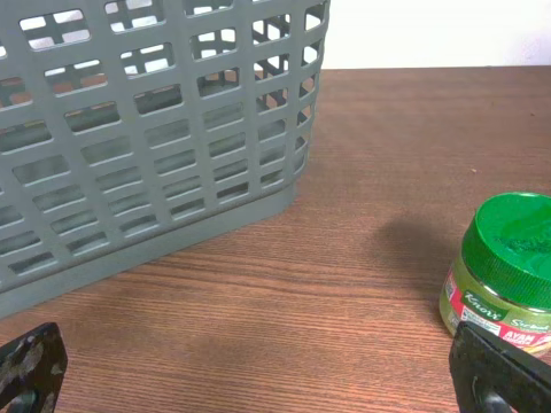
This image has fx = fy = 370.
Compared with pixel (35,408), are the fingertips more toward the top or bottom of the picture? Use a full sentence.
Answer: The fingertips are nearer the top of the picture than pixel (35,408).
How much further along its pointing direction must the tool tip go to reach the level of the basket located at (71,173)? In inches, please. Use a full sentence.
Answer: The approach-axis offset between the TCP and the basket located at (71,173) is 5.2 inches.
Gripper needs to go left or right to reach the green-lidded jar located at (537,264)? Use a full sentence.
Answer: The green-lidded jar located at (537,264) lies to the gripper's right.
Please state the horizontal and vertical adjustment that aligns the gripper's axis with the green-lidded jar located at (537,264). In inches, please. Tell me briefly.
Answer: The gripper should go 5.3 inches right and 1.2 inches down.
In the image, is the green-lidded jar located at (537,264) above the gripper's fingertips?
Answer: Yes.
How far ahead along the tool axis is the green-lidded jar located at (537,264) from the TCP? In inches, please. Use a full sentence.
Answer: The forward distance from the fingertips along the approach axis to the green-lidded jar located at (537,264) is 3.2 inches.
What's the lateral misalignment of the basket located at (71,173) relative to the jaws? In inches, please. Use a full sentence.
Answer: The side offset from the fingertips to the basket located at (71,173) works out to 4.4 inches left.
